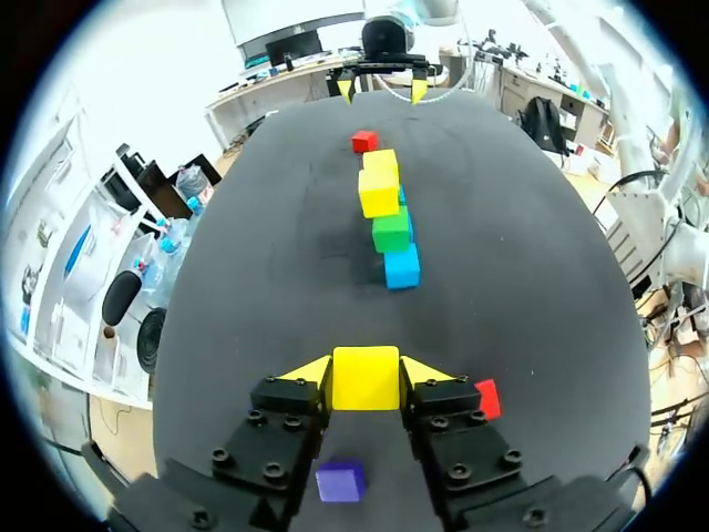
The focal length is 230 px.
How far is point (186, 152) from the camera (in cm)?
168.3
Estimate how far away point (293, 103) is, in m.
2.42
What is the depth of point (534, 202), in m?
0.26
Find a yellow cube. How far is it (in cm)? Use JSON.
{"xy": [366, 371], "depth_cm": 9.6}
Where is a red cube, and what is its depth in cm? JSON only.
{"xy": [362, 139], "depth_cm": 33.7}
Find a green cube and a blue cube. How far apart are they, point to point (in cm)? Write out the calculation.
Green cube: pixel (390, 229), depth ≈ 18.8 cm
Blue cube: pixel (402, 270), depth ≈ 20.1 cm
Gap across the image ≈ 3.6 cm
Depth gap = 20.1 − 18.8 = 1.3 cm
Total distance = √(gap across the image² + depth gap²) = √(3.6² + 1.3²) = 3.8 cm
